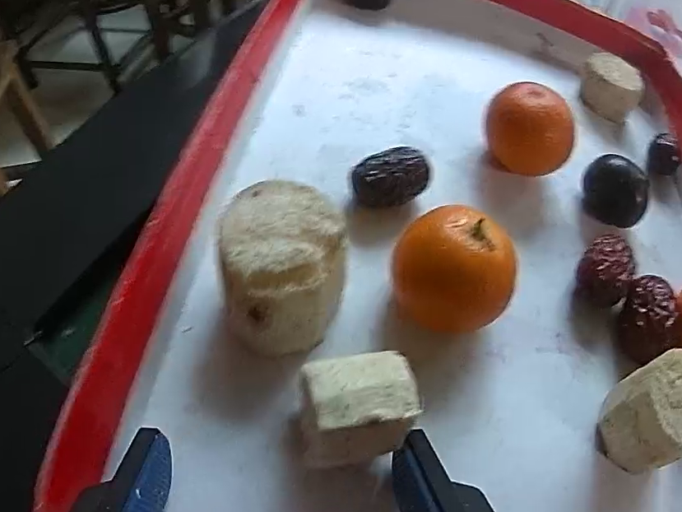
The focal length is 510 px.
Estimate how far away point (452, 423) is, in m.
0.131
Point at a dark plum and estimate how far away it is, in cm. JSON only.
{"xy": [614, 190], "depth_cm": 15.3}
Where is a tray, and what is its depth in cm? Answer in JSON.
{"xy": [90, 386], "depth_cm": 11.0}
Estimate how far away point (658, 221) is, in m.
0.168
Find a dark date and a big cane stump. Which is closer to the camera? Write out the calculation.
Dark date: at (391, 176), depth ≈ 15.2 cm
Big cane stump: at (284, 267), depth ≈ 12.0 cm
Comparison: 12.0 < 15.2
Closer to the camera: big cane stump
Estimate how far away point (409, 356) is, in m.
0.140
